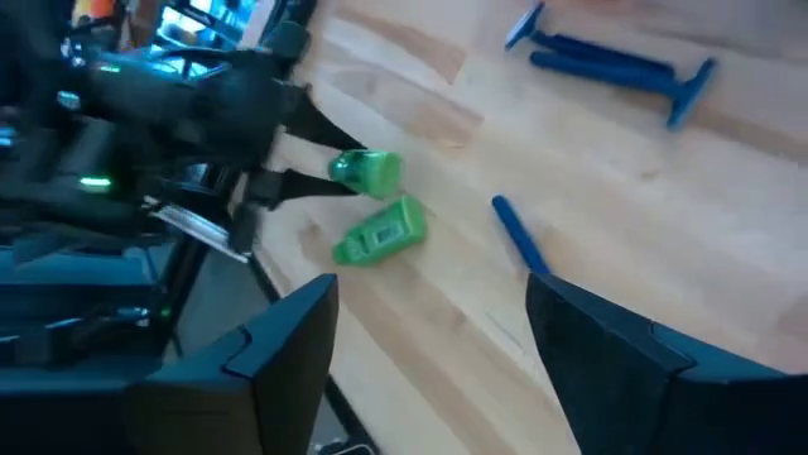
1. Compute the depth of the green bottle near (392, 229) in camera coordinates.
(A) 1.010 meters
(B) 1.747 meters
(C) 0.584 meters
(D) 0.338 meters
(D) 0.338 meters
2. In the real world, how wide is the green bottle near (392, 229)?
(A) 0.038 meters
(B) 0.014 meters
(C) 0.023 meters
(A) 0.038 meters
